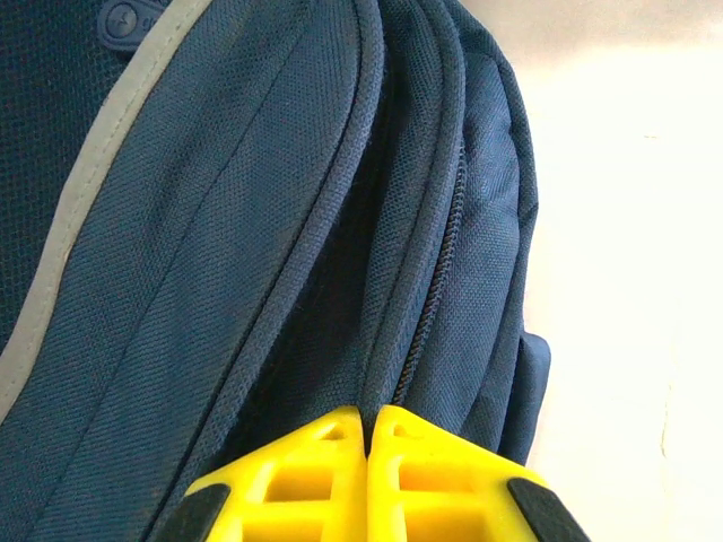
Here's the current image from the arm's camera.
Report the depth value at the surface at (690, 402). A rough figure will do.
It's roughly 235 mm from the lens.

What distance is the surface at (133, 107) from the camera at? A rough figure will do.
I'd say 113 mm.

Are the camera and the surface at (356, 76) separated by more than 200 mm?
Nope.

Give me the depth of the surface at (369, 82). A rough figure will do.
94 mm or so.

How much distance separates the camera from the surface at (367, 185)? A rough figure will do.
Somewhere near 102 mm.

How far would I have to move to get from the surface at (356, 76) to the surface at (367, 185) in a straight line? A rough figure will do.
Looks like 23 mm.

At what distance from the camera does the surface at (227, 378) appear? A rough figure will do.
Roughly 93 mm.

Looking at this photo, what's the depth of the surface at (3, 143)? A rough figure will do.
Depth: 114 mm.

